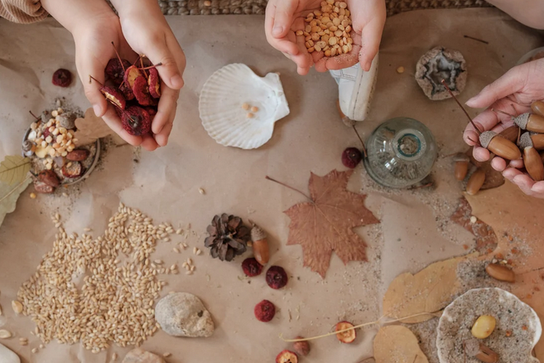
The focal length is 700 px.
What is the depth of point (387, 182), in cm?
68.1
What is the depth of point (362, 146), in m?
0.70
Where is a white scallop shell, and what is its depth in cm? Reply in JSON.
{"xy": [232, 104], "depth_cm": 70.7}
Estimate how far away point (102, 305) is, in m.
0.68
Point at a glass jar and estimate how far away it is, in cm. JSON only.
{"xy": [400, 152], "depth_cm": 63.1}
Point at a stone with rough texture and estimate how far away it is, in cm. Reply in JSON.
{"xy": [184, 316], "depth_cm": 65.9}
